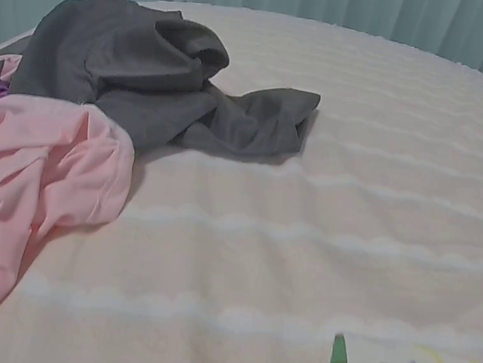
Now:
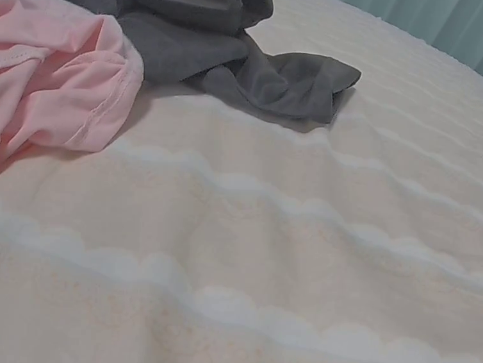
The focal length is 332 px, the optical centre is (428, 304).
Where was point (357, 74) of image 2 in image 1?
[316, 98]
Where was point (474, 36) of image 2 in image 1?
[432, 18]
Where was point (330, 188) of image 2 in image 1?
[309, 209]
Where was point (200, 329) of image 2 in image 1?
[228, 340]
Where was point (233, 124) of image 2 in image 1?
[219, 171]
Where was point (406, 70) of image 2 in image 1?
[366, 75]
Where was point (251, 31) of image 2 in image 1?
[215, 80]
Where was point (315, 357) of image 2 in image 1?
[316, 345]
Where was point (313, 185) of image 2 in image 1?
[295, 210]
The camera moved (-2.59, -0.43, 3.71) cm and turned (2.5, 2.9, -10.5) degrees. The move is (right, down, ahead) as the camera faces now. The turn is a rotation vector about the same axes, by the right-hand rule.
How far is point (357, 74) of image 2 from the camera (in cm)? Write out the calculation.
Same point in image 1: (316, 98)
Lens distortion: too large to triangulate
Depth ≈ 28.7 cm
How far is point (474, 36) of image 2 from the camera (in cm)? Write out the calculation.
Same point in image 1: (432, 18)
Lens distortion: too large to triangulate
Depth ≈ 108.6 cm
